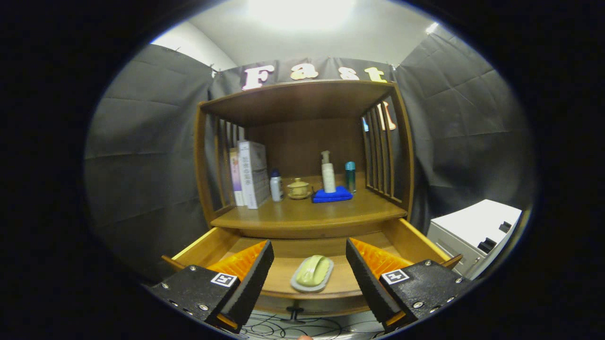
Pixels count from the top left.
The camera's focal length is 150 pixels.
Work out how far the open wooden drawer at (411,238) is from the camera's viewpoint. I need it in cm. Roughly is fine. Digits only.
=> 26
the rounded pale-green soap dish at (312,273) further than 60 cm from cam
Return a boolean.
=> False
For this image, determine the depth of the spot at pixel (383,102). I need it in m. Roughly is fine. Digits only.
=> 0.39
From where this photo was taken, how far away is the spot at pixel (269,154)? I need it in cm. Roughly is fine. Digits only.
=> 67
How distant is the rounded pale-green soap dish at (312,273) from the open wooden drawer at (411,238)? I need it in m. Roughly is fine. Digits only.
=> 0.23
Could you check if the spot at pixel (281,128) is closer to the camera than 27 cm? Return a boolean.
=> False
